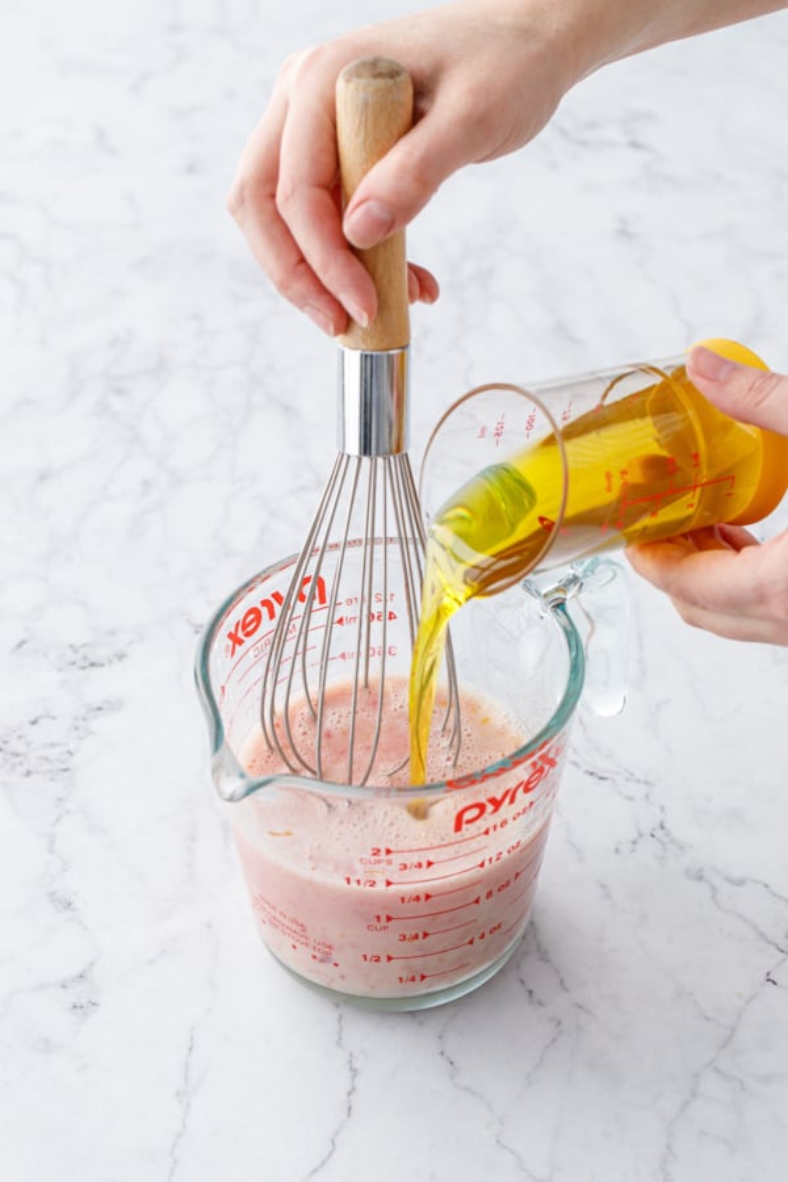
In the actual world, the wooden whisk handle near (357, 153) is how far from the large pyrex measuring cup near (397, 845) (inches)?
Just about 9.7 inches.
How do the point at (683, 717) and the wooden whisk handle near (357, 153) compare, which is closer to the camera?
The wooden whisk handle near (357, 153) is in front.
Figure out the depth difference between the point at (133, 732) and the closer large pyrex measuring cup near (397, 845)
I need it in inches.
Estimated 5.8 inches.
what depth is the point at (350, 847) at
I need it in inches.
Approximately 31.4 inches.
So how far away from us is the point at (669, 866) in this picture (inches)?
Roughly 35.2 inches from the viewpoint.
